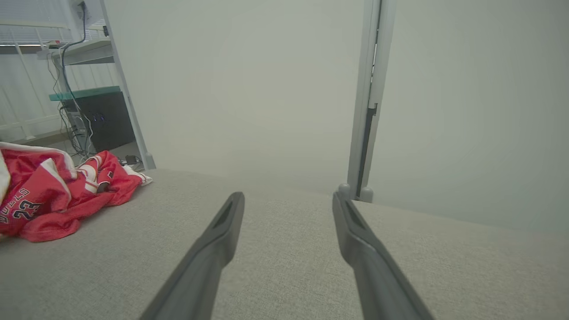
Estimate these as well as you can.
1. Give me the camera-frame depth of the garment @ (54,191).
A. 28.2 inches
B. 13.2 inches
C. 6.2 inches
B
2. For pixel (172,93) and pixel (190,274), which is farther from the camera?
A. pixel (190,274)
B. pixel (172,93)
B
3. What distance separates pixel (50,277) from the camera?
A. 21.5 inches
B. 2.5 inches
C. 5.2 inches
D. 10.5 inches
D
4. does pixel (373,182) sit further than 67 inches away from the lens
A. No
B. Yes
A
